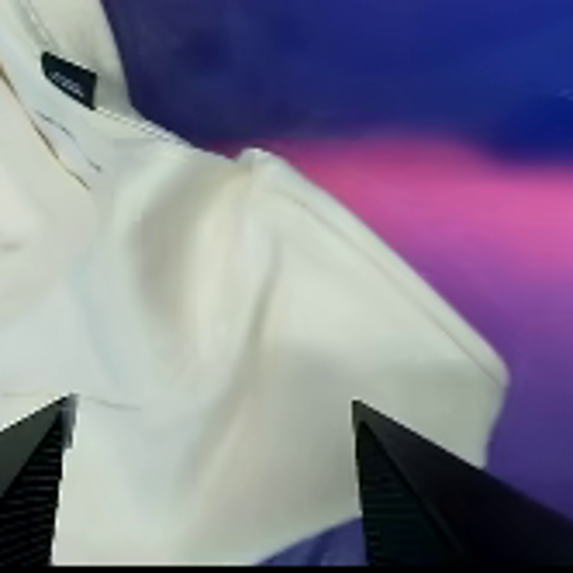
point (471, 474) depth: 13.4 centimetres
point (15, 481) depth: 12.7 centimetres
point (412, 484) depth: 13.3 centimetres
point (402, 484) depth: 13.8 centimetres
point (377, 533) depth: 15.2 centimetres
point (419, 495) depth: 13.1 centimetres
